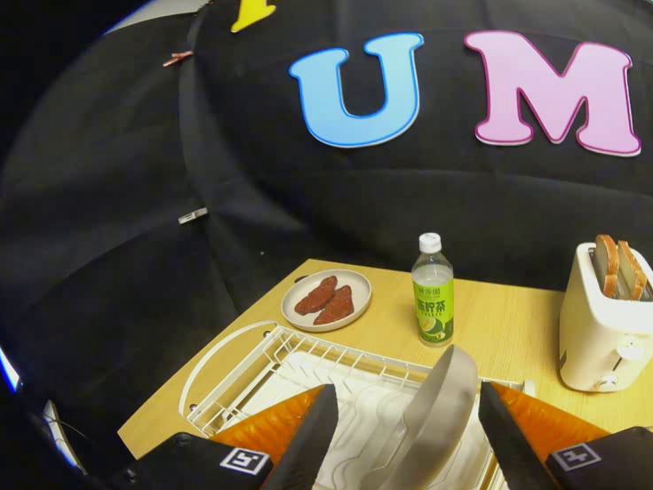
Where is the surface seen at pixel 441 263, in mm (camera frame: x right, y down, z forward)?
(151, 27, 360)

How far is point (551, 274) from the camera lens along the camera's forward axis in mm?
500

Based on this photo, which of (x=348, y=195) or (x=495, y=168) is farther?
(x=348, y=195)

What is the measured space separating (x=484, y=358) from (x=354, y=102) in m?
0.612

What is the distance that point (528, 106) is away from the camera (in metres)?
0.378

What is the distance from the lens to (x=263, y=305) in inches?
25.68

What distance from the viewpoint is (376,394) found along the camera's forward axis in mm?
340

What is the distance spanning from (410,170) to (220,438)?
0.594 metres

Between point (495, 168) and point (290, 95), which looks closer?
point (495, 168)

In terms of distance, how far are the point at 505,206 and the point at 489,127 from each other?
189 millimetres

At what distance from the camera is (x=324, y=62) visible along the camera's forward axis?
0.539m

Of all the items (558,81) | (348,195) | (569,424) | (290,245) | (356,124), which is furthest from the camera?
(290,245)

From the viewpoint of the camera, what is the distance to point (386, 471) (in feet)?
0.742

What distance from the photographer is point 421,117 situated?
1.647 feet

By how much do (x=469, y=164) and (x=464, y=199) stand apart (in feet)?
0.289

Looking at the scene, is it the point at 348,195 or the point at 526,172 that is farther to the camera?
the point at 348,195

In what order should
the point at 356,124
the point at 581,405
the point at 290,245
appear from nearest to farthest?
the point at 581,405
the point at 356,124
the point at 290,245

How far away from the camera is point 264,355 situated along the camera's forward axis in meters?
0.464

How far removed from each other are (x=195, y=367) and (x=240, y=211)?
21.15 inches

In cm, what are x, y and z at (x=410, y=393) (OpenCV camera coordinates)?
(9.8, 22.4, 32.4)

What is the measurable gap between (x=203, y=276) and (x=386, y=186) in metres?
0.655

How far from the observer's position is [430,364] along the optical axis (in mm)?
377

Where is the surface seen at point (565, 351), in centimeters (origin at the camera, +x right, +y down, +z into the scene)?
(31.2, 16.4, 26.7)
